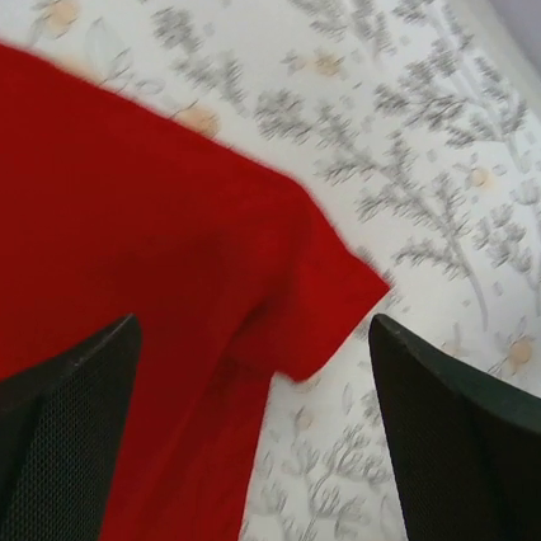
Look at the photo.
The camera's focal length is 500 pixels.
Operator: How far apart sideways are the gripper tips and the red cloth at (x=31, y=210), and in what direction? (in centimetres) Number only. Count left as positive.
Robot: 9
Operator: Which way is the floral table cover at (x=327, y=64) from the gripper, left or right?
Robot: right
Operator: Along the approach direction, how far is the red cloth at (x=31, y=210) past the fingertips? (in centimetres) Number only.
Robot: 7
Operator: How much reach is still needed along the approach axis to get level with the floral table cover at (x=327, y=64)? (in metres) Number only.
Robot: 0.14
